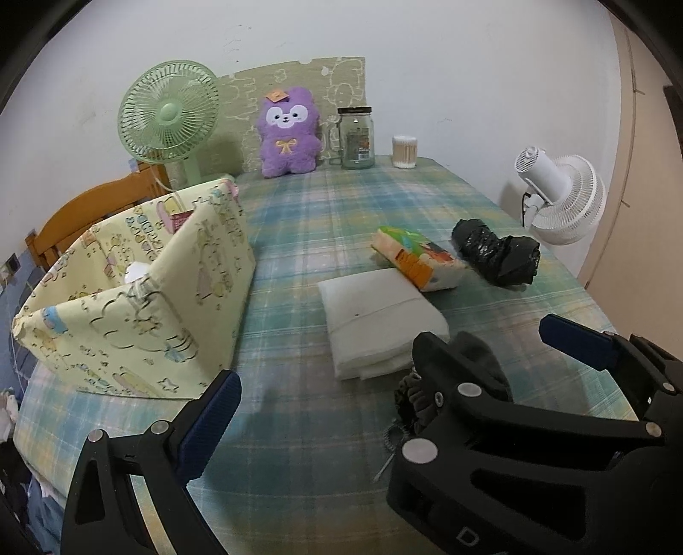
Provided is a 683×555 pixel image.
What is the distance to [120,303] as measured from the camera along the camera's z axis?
8.6 centimetres

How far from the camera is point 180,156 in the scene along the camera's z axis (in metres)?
0.392

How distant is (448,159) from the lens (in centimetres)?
62.1

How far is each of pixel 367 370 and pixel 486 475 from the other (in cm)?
11.4

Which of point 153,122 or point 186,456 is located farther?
point 153,122

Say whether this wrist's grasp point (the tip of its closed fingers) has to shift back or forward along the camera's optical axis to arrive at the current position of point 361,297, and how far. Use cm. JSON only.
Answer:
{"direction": "forward", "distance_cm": 5.4}

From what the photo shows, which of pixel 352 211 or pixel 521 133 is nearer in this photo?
pixel 352 211

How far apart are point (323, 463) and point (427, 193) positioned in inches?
15.99

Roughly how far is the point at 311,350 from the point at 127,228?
22.9cm

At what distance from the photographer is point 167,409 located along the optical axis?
0.143m

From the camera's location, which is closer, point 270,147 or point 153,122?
point 153,122

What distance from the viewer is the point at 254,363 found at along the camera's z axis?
17.5 centimetres

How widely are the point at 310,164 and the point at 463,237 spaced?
0.412 meters

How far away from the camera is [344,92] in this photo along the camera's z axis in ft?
1.616

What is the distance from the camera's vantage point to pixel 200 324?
12.8 cm

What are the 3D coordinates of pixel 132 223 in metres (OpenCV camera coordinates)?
(-0.215, -0.077, 0.194)

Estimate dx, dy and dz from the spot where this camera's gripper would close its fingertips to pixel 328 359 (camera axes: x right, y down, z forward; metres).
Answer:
(-0.010, 0.007, 0.044)

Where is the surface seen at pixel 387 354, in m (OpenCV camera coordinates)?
(0.025, 0.032, 0.150)

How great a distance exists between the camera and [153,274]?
0.092m

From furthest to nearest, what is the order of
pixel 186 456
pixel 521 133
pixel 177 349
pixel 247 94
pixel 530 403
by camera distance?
pixel 521 133 > pixel 247 94 > pixel 530 403 > pixel 177 349 > pixel 186 456

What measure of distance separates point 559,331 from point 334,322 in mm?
146

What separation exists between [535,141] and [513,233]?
2.064 feet

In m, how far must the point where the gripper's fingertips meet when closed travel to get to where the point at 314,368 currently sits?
0.046

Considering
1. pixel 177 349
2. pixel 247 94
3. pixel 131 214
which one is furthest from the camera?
pixel 247 94

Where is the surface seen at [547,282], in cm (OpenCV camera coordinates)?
(21.5, -1.7, 21.7)

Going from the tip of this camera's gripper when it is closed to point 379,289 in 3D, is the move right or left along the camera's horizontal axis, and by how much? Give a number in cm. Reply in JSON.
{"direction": "right", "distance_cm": 2.6}

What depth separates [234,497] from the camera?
0.104 meters
